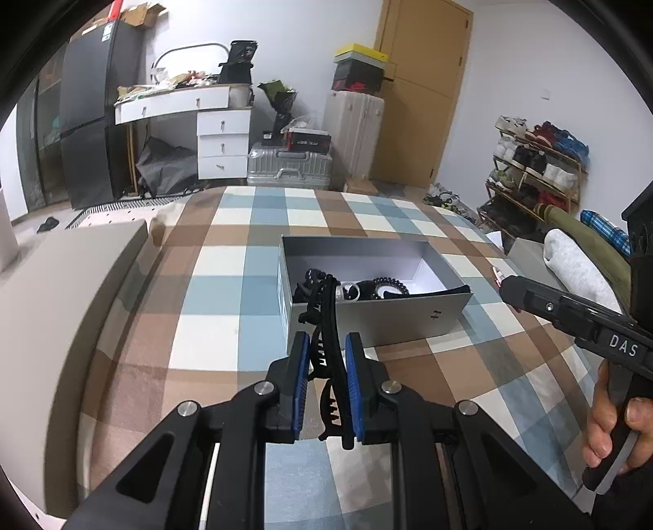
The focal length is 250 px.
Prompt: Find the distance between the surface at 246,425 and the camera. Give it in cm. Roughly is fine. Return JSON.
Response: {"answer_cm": 6}

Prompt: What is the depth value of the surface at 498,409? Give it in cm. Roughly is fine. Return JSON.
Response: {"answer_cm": 19}

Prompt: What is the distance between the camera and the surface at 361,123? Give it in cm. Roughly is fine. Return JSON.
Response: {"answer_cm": 138}

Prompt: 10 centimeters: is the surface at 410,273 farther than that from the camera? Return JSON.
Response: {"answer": true}

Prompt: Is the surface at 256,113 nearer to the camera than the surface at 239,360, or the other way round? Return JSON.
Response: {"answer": "surface at 239,360"}

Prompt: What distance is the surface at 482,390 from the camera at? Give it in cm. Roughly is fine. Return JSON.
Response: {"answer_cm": 21}

